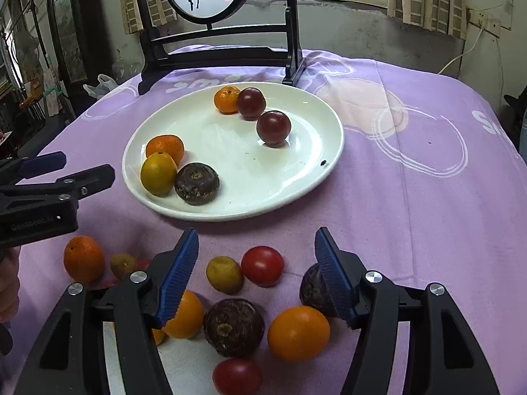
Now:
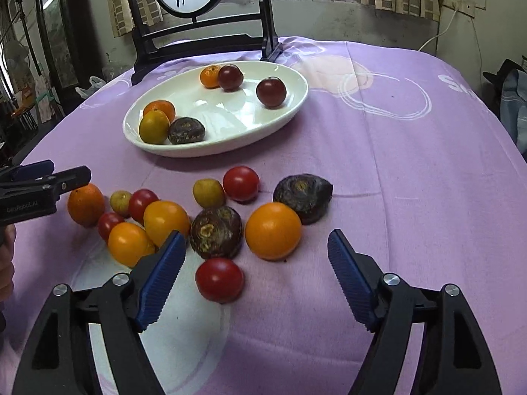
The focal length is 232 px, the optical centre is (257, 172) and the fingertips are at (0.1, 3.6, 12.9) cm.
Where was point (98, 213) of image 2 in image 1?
[97, 275]
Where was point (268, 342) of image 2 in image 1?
out of view
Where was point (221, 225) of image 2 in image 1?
[241, 326]
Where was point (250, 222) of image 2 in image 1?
[273, 328]
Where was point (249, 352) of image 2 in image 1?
out of view
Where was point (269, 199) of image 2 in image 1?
[294, 286]
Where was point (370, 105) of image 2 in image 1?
[408, 156]
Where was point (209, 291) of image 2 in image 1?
[226, 391]
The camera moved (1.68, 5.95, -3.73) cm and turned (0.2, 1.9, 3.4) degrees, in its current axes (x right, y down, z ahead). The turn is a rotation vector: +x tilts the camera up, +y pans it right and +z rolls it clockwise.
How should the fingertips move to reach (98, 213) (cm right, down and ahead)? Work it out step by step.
In image 1: (97, 275)
Lens distortion: too large to triangulate
Estimated depth: about 19.4 cm
Right of the camera: about -16.3 cm
Down from the camera: about 4.2 cm
Offset = (right, down, depth) - fingertips = (-16.3, 4.2, 19.4) - (0.1, 3.6, 12.9) = (-16.4, 0.6, 6.5) cm
Would closing now pinch that exact spot? no
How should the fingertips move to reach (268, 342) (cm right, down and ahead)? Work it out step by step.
In image 1: out of view, so can't triangulate
Estimated depth: about 11.4 cm
Right of the camera: about 0.7 cm
Down from the camera: about 10.4 cm
Offset = (right, down, depth) - fingertips = (0.7, 10.4, 11.4) - (0.1, 3.6, 12.9) = (0.6, 6.8, -1.5) cm
Would closing now pinch that exact spot? no
